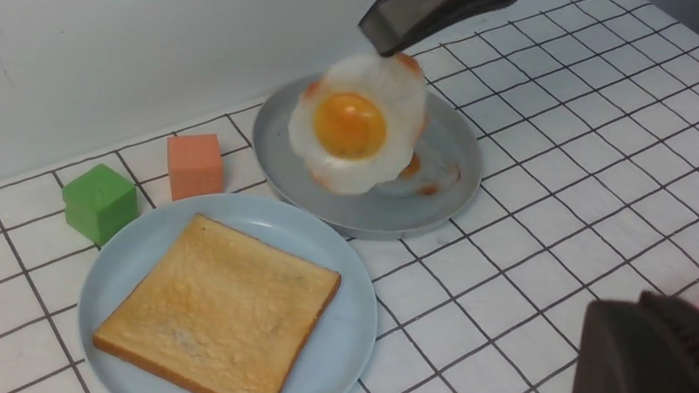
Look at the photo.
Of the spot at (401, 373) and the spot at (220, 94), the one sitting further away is the spot at (220, 94).
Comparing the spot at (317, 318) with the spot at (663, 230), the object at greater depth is the spot at (663, 230).
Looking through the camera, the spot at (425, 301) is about 560 mm away.
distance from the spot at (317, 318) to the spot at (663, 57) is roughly 528 mm
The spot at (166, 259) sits 521 mm from the camera.
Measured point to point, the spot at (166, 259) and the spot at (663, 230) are 398 mm apart.
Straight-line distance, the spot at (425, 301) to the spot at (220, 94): 246 mm.
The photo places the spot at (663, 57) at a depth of 837 mm.
